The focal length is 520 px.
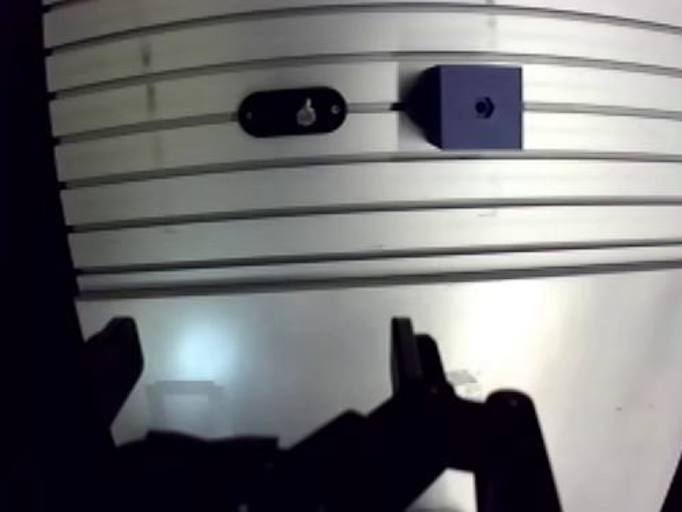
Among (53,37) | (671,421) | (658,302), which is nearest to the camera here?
(53,37)

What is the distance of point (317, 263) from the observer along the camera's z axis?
541 millimetres

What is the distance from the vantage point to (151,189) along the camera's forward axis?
516 mm

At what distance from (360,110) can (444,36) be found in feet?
0.370

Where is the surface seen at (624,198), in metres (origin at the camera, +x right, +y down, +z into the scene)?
(0.316, -0.067, 0.520)

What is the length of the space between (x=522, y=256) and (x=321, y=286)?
216 mm

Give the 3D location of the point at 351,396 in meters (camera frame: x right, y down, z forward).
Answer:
(0.012, 0.158, 0.574)

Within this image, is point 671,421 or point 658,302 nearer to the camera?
point 658,302

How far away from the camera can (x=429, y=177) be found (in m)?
0.513

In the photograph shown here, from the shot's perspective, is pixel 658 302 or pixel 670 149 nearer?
pixel 670 149

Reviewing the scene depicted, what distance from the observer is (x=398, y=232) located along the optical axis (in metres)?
0.530

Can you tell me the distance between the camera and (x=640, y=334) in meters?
0.554

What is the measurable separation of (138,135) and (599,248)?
0.513 metres

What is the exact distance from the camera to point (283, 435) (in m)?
0.590

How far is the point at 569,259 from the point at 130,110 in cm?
49.6

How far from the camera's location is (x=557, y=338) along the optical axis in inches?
21.89

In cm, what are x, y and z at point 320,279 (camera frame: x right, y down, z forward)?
(-2.1, 2.5, 54.6)

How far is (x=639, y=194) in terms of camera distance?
20.25 inches

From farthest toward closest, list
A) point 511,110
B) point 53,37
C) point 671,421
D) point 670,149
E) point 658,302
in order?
point 671,421 → point 658,302 → point 670,149 → point 53,37 → point 511,110

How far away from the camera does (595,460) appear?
611 mm

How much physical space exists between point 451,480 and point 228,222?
0.418 metres

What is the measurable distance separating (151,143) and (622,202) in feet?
1.680

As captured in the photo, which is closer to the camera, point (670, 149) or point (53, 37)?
point (53, 37)
